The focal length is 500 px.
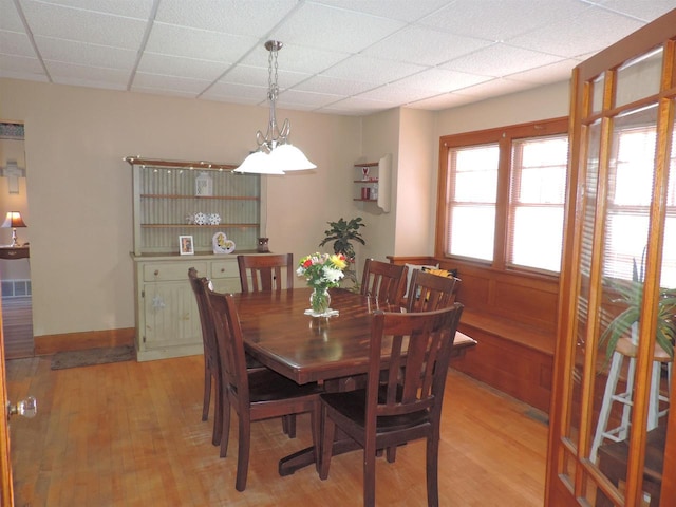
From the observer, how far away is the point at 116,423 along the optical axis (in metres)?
3.32

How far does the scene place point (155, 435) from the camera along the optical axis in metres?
3.16

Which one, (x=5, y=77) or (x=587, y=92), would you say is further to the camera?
(x=5, y=77)

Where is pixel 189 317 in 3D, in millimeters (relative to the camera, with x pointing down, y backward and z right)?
(605, -4711, -1405)

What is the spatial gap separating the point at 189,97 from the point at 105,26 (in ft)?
6.64

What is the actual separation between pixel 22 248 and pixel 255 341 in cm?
563

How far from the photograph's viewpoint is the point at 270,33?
298 cm

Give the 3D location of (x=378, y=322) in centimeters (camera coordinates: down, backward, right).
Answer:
(29, -205, 17)

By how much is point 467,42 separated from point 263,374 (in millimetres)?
2367

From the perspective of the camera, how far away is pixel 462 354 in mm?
2695

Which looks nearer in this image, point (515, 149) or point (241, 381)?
point (241, 381)

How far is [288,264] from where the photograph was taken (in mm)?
4102

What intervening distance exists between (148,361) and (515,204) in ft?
11.9

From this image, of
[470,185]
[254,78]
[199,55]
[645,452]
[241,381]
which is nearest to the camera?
[645,452]

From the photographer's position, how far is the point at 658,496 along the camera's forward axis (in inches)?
48.1

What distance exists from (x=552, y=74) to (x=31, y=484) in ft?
14.0

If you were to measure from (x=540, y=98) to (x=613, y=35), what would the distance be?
4.17ft

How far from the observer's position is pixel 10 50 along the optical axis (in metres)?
3.43

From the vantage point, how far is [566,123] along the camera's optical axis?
384cm

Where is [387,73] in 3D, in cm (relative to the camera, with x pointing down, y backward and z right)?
(-139, -383, 38)

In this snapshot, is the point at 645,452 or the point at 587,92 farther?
the point at 587,92

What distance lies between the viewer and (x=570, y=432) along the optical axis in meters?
1.72

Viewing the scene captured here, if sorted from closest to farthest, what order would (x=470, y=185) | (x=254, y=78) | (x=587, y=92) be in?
(x=587, y=92), (x=254, y=78), (x=470, y=185)
